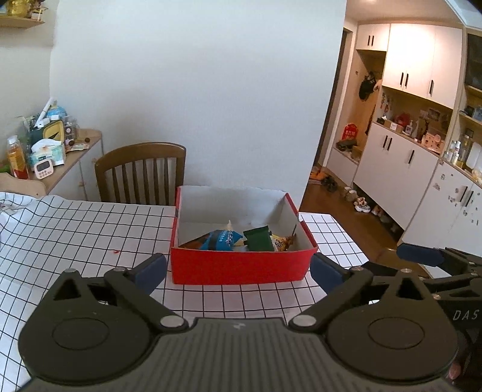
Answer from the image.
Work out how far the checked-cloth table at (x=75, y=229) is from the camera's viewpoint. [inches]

18.9 in.

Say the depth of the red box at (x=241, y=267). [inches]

15.9 in.

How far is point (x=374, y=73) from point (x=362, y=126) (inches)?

31.9 in.

